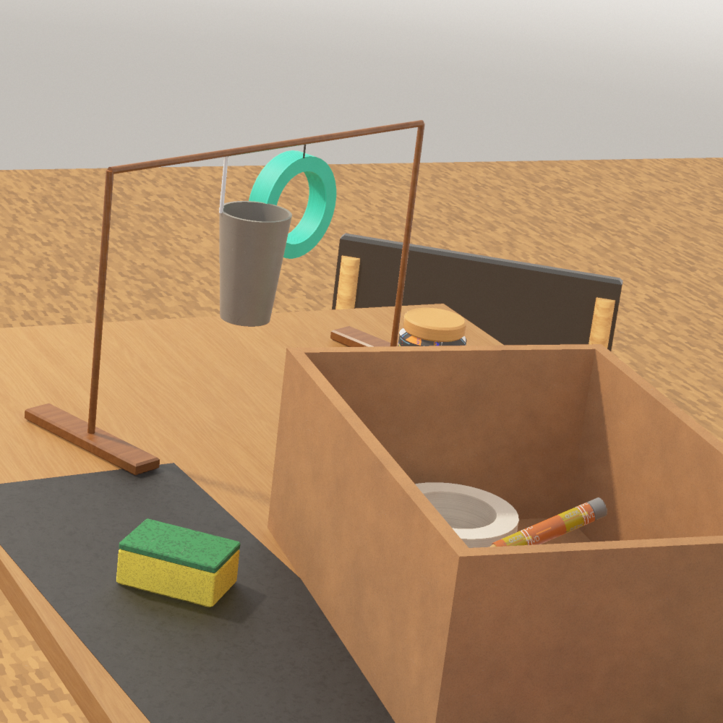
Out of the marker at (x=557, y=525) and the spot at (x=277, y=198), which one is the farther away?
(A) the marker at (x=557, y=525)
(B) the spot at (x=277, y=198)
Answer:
B
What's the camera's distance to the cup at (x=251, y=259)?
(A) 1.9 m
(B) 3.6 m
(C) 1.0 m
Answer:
A
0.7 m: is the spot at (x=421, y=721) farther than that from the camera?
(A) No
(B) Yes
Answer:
B
